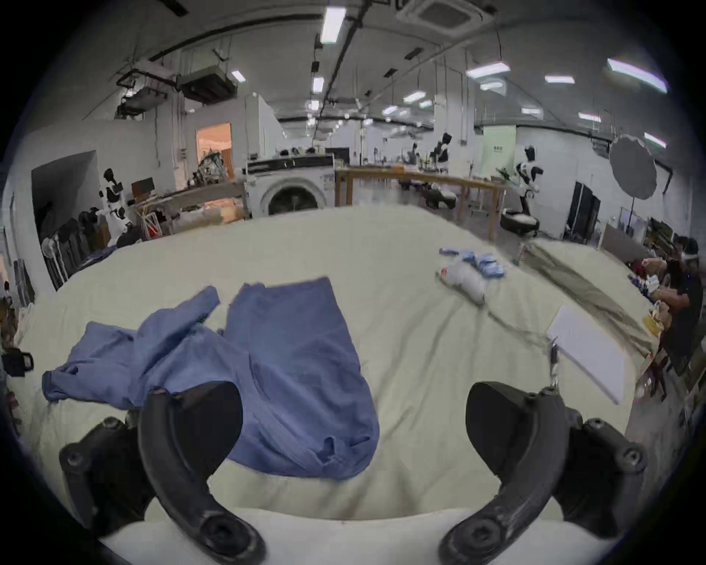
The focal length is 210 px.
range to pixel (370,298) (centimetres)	35.8
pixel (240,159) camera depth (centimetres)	469.4
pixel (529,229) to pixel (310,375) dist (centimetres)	394.3
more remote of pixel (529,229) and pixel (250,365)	pixel (529,229)
